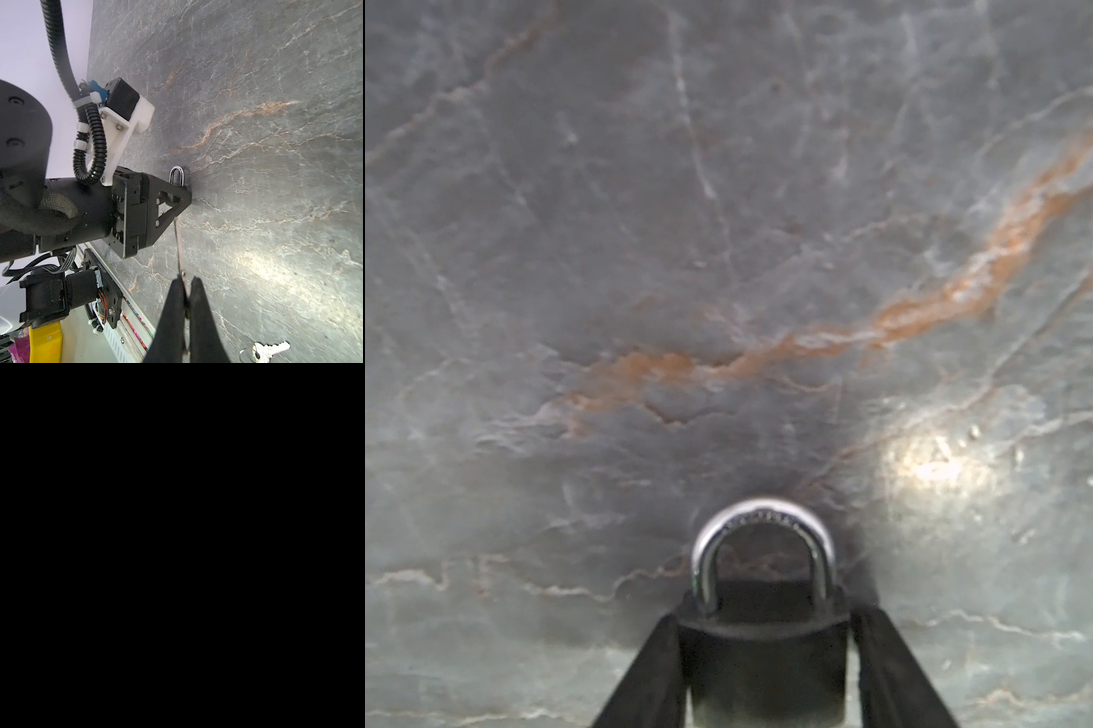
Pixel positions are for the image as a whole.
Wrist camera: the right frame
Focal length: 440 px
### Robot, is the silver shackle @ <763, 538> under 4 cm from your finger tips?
Yes

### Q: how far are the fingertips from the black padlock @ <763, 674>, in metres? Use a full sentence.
The separation between the fingertips and the black padlock @ <763, 674> measures 0.012 m.

